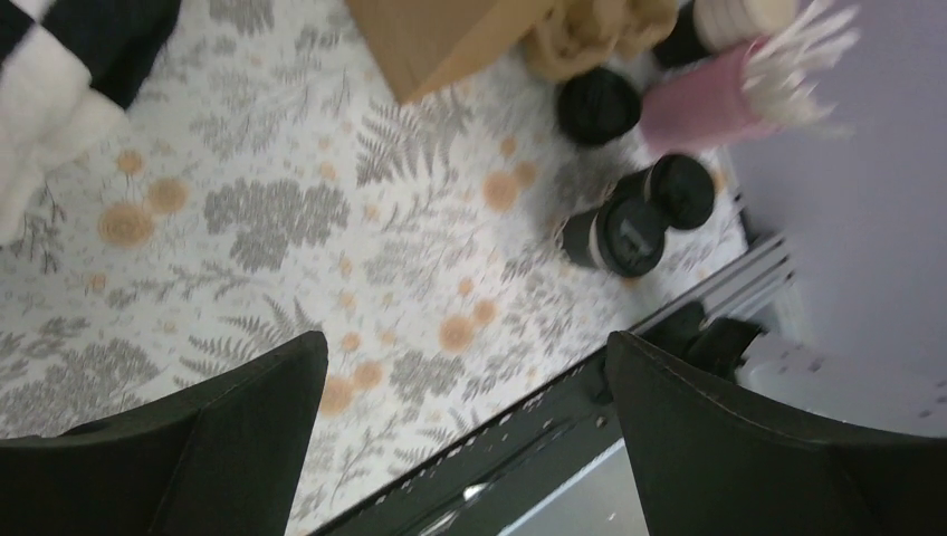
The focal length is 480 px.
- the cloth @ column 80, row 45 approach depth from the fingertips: 0.243 metres
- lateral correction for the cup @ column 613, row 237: right
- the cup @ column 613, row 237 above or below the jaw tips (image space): above
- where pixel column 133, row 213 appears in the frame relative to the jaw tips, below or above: above
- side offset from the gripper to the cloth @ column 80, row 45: 0.265 metres to the left
